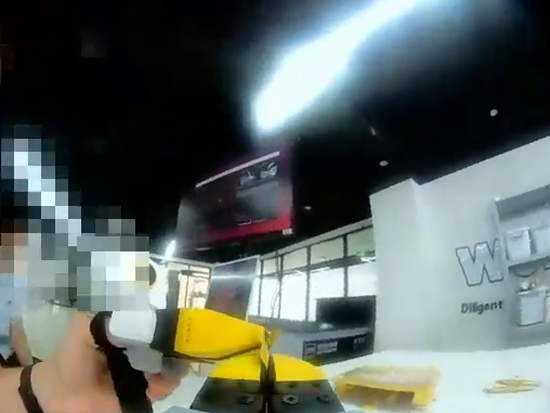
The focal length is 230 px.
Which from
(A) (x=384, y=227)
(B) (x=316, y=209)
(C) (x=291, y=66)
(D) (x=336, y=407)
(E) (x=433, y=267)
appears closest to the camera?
(D) (x=336, y=407)

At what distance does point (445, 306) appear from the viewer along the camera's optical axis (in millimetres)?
1800

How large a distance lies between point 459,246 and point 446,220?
0.348 metres

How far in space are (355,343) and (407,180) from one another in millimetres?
2178

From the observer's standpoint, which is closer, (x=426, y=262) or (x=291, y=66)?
(x=291, y=66)

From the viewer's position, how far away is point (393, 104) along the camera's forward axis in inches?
77.86

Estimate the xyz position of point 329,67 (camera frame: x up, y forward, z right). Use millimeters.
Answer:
(1125, 1559, 430)

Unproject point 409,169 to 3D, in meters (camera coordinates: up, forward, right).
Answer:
(0.562, 2.693, 1.795)

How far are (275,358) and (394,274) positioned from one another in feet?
9.299

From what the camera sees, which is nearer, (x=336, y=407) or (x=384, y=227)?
(x=336, y=407)

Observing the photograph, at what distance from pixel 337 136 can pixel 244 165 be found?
1863 millimetres

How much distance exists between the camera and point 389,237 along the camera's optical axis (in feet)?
8.757

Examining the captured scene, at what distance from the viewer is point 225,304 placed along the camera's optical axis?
76.4 centimetres

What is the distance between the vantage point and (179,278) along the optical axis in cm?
409.7

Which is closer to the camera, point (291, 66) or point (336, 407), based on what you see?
point (336, 407)

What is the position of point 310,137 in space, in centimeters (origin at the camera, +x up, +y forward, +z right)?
(78.6, 248.4, 39.1)

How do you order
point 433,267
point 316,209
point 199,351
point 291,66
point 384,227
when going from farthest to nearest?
point 316,209 → point 384,227 → point 433,267 → point 291,66 → point 199,351

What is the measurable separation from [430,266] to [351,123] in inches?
70.80

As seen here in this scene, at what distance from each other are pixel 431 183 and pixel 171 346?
122.33 inches

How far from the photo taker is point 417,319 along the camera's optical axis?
6.506 ft

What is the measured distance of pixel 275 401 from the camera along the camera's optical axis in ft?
0.202

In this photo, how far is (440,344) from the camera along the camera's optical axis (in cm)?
165.1

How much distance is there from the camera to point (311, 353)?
1.929 metres
